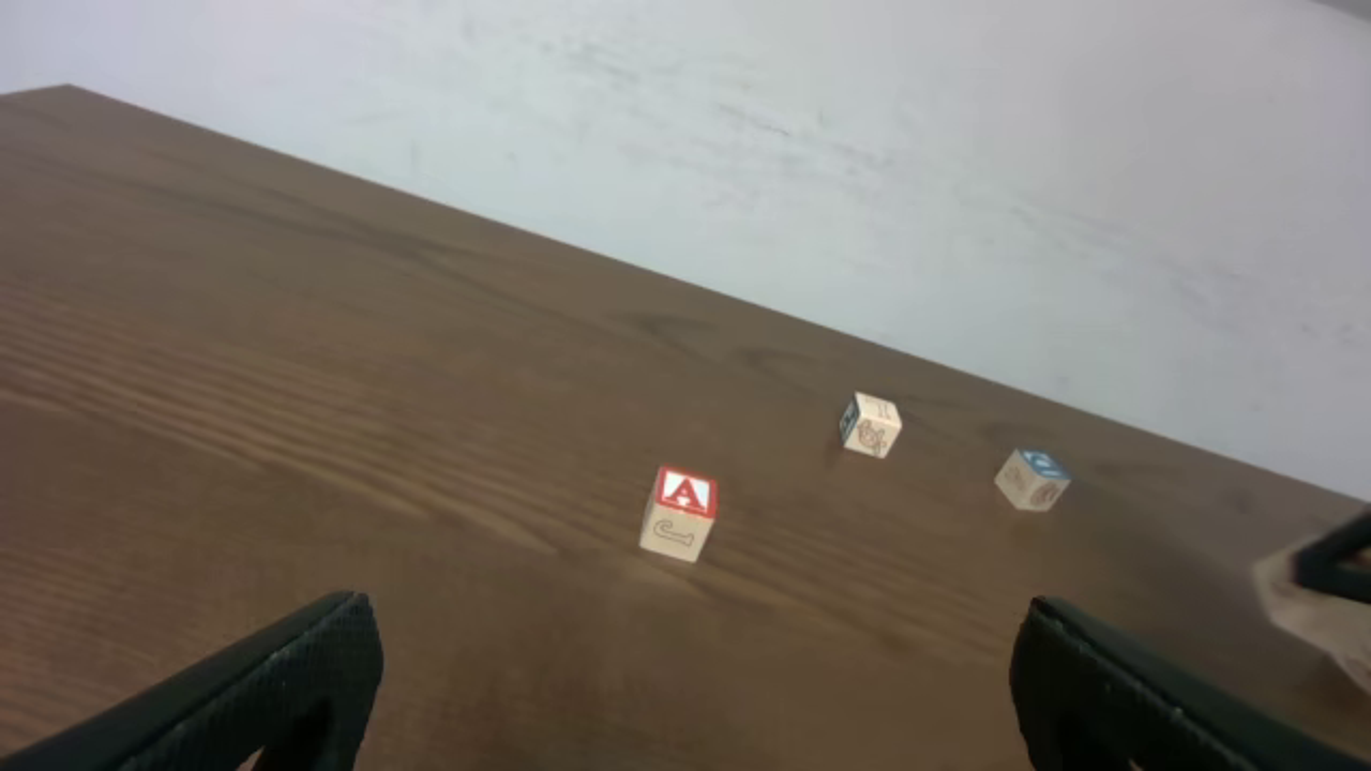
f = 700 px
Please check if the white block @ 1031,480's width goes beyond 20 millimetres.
yes
